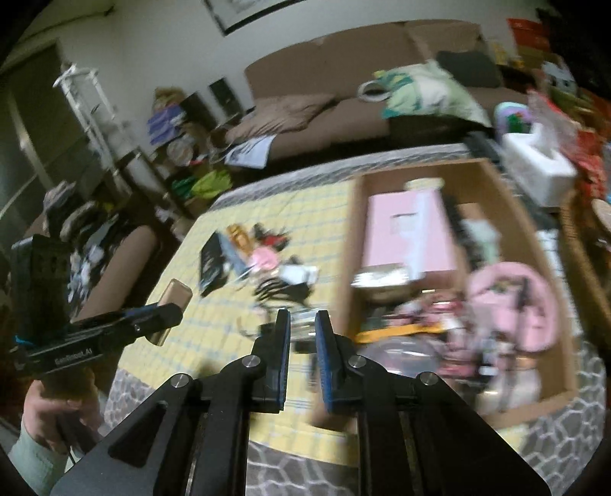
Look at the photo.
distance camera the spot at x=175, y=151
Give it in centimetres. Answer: The camera sees the spot at x=175, y=151 at a depth of 153.2 centimetres.
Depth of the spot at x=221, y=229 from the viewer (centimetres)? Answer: Measured from the camera, the spot at x=221, y=229 is 60.9 centimetres away.
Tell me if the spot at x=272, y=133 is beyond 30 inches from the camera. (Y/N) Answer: Y
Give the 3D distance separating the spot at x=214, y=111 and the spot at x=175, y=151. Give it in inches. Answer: In the real scene, the spot at x=214, y=111 and the spot at x=175, y=151 are separated by 19.5 inches, point to point.
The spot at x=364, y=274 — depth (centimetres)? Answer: Relative to the camera, the spot at x=364, y=274 sits at a depth of 24.3 centimetres.
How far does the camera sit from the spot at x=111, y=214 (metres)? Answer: The spot at x=111, y=214 sits 0.933 metres from the camera.
